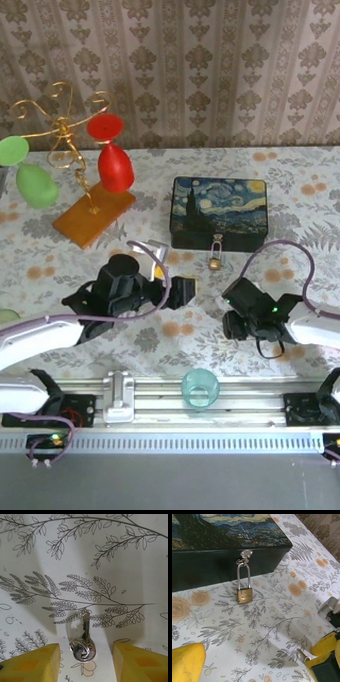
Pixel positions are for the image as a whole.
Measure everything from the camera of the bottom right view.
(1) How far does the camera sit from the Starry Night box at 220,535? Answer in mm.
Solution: 214mm or so.
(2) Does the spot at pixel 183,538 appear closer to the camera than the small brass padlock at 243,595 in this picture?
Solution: yep
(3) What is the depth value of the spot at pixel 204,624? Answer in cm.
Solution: About 22cm from the camera.
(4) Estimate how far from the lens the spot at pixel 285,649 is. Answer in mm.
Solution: About 248mm from the camera.
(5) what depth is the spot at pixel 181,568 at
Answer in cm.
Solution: Somewhere near 19cm.
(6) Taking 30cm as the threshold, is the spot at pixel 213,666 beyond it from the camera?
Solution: nope
